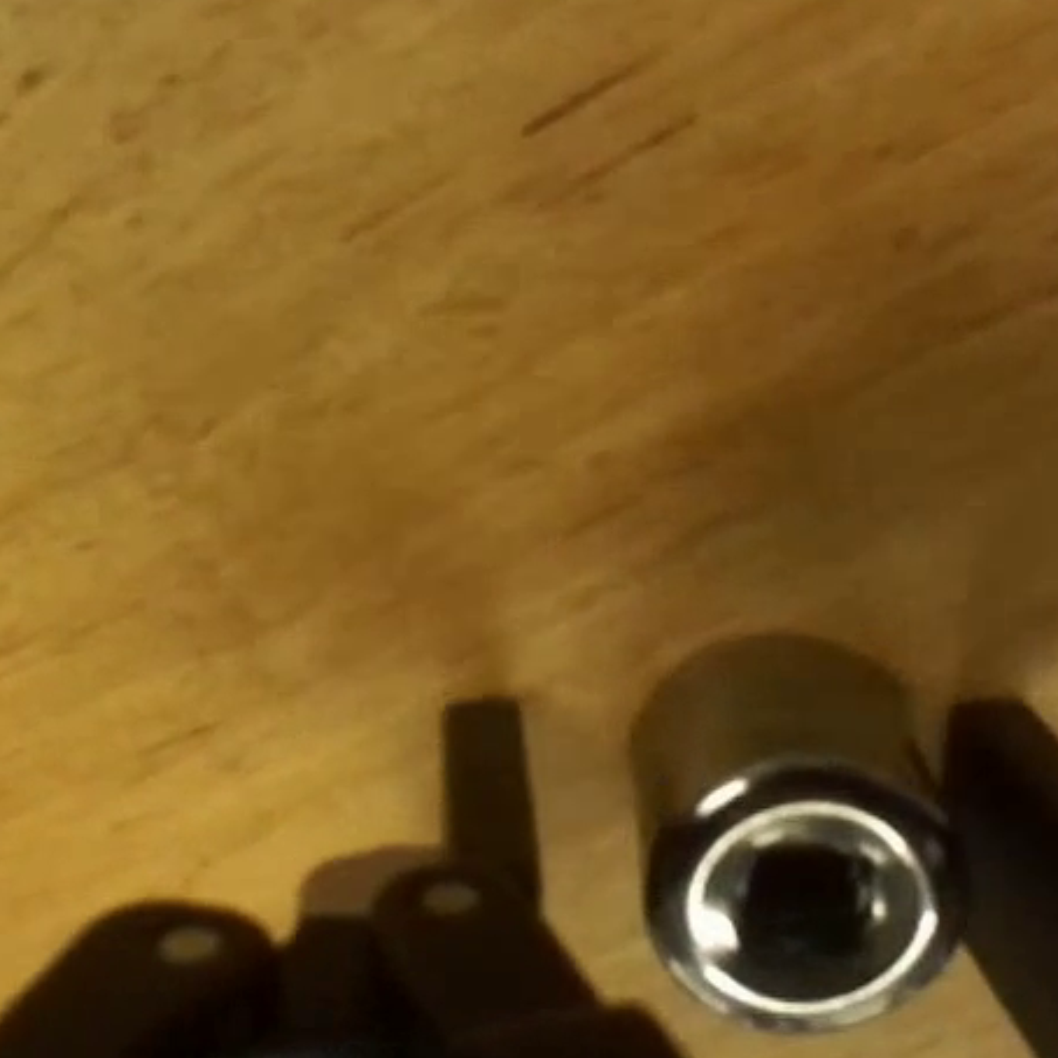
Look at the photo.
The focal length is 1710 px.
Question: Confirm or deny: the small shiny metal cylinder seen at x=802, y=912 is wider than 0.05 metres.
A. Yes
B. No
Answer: B. No

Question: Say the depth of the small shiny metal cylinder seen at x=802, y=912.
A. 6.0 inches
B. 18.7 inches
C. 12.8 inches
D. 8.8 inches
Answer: A. 6.0 inches

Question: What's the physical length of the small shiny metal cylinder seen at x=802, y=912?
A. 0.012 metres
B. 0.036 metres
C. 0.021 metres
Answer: B. 0.036 metres

